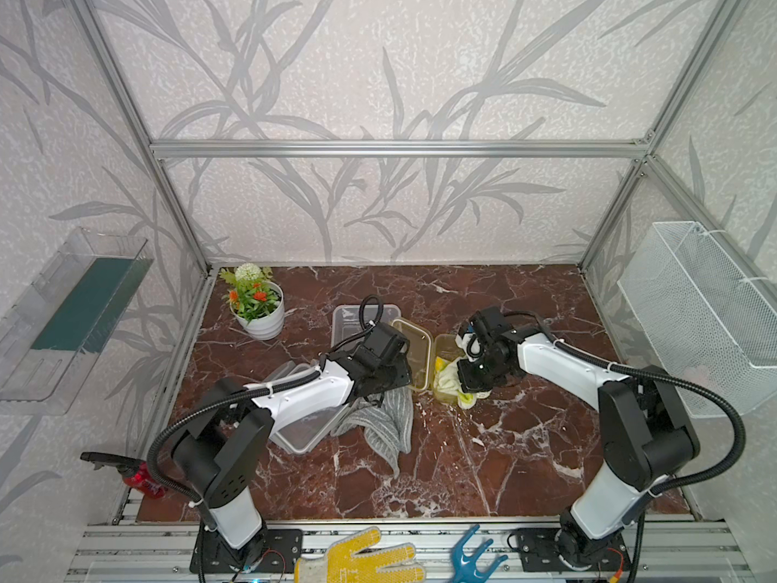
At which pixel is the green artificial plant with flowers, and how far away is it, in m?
(252, 292), 0.945 m
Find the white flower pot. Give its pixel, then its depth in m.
(270, 326), 1.014 m
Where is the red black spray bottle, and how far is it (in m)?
(134, 471), 0.728 m
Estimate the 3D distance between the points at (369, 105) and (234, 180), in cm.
40.2
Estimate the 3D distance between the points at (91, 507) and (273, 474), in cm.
36.0
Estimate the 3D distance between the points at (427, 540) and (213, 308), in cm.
79.9
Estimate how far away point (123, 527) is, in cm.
80.0
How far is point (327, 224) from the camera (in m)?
1.160
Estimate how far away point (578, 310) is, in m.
1.129
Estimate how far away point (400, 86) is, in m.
0.874
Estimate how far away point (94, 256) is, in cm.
80.2
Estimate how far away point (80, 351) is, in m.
0.599
